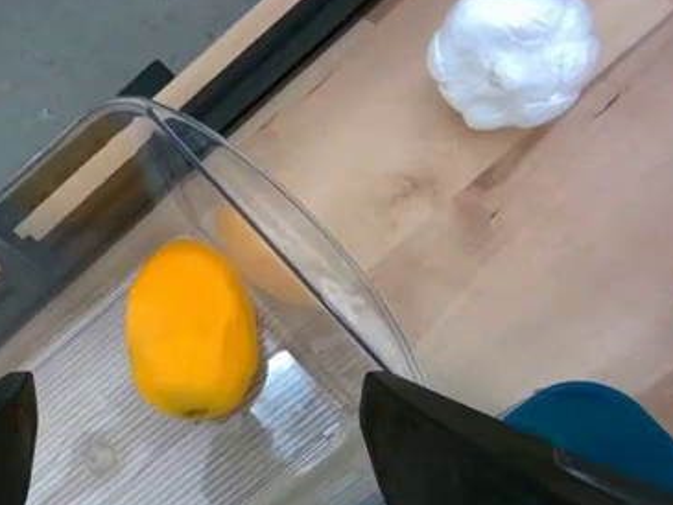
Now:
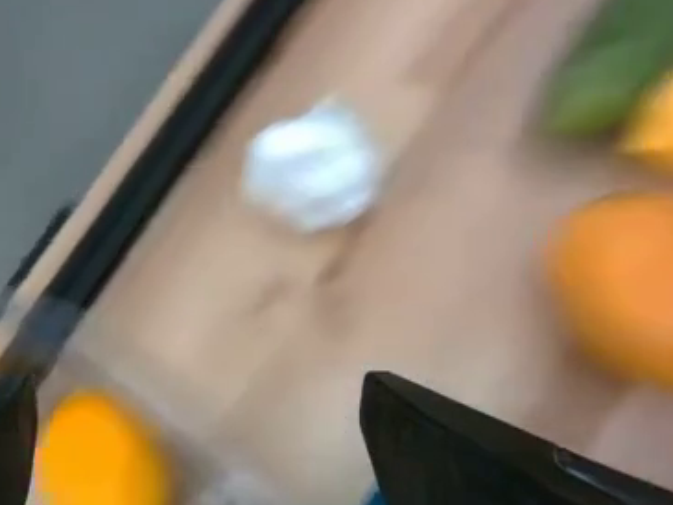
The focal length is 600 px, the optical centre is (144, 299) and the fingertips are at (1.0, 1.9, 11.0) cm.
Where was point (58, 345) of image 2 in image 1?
[189, 164]
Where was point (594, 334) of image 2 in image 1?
out of view
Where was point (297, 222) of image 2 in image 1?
[475, 114]
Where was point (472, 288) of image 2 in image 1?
[658, 233]
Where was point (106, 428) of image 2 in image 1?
[212, 279]
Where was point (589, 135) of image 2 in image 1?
out of view
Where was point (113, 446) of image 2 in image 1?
[217, 300]
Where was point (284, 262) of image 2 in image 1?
[438, 158]
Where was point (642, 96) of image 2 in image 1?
out of view
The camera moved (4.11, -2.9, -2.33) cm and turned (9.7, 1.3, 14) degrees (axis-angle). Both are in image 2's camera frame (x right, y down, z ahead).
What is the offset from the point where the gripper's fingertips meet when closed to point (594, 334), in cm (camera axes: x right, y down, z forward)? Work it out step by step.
Same point in image 1: out of view, so can't triangulate
Depth ~ 22.2 cm
Right of the camera ~ 16.9 cm
Down from the camera ~ 1.3 cm
From the fingertips = (right, down, depth) - fingertips = (16.9, 1.3, 22.2) - (1.0, 1.9, 11.0) = (15.9, -0.6, 11.2) cm
Would closing now pinch that exact spot? no
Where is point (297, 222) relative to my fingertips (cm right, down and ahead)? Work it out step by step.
Same point in image 1: (475, 114)
Lens distortion: small
Corrected for the turn = (475, 114) rotated by (-9.7, -1.3, -14) degrees = (404, 153)
Disparity in x = 404 - 297 = 107 px
Pixels from centre = 404 - 144 = 260 px
Depth = (focal length * move right - pixels from centre * move ahead) / disparity = (600 * 4.11 - 260 * (-2.33)) / 107 = (2466 - (-605.8)) / 107 = 3071.8 / 107 = 28.7 cm
Right of the camera = (x - centre x) * depth / focal length = (297 - 144) * 28.7 / 600 = 7.3 cm
Down from the camera = (y - centre y) * depth / focal length = (222 - 299) * 28.7 / 600 = -3.7 cm
From the fingertips = (right, down, depth) - fingertips = (7.3, -3.7, 28.7) - (1.0, 1.9, 11.0) = (6.3, -5.6, 17.7) cm
Would closing now pinch that exact spot? no
